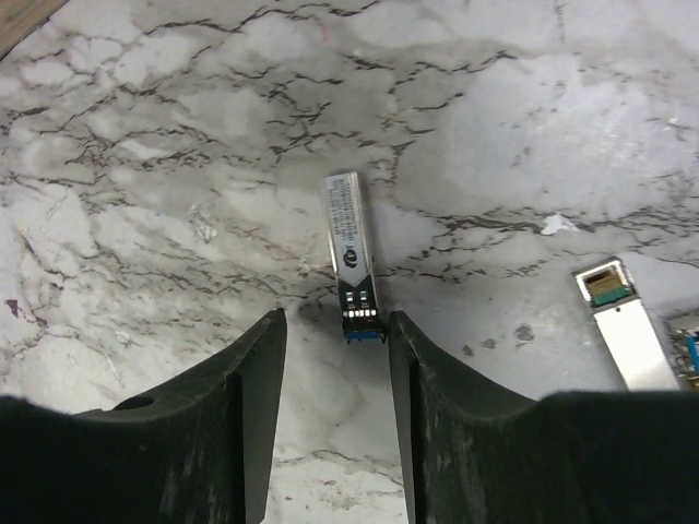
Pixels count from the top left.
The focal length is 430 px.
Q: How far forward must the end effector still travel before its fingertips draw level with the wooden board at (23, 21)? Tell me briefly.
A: 3.4 inches in the pointing direction.
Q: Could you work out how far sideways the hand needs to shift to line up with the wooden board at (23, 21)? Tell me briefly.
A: Around 4.4 inches left.
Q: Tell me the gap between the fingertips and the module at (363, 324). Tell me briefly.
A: Something like 0.4 inches.
